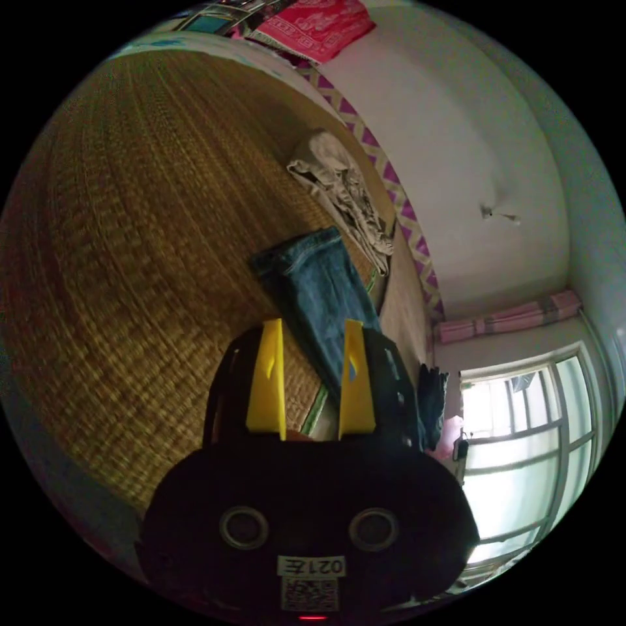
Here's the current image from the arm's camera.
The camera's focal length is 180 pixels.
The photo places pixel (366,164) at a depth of 4 feet.
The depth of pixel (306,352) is 1 foot.
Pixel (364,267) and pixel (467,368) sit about 8 feet from each other.
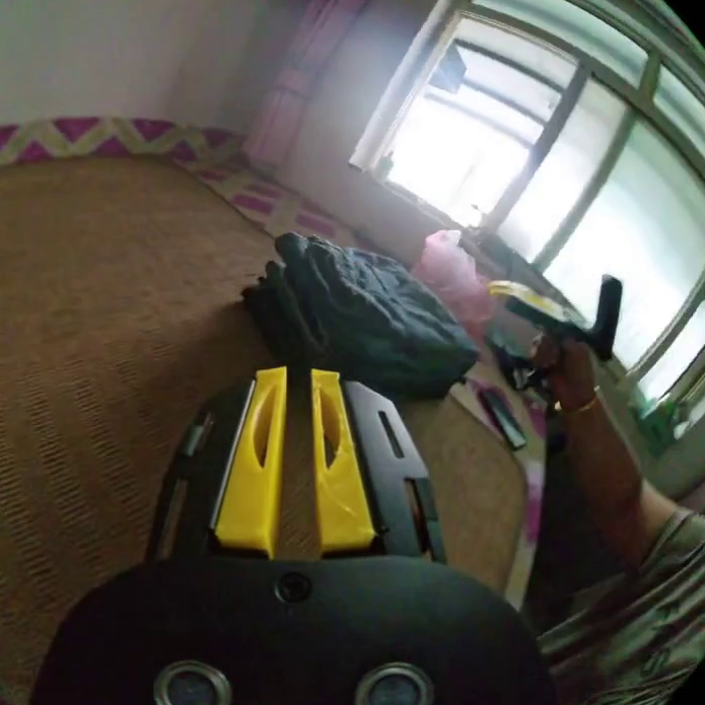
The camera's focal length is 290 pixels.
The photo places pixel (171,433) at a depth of 1 foot.
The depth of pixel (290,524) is 1 foot.
